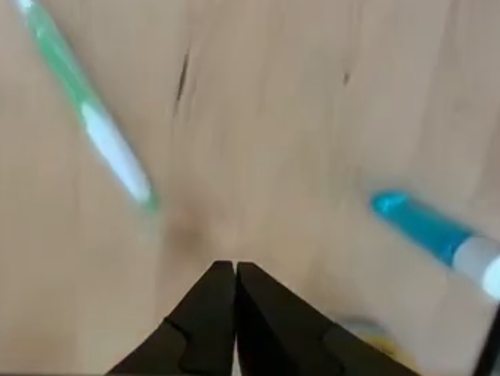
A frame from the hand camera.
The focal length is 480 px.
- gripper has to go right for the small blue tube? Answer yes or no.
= yes
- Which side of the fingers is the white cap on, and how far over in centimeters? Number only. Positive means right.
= +11.9
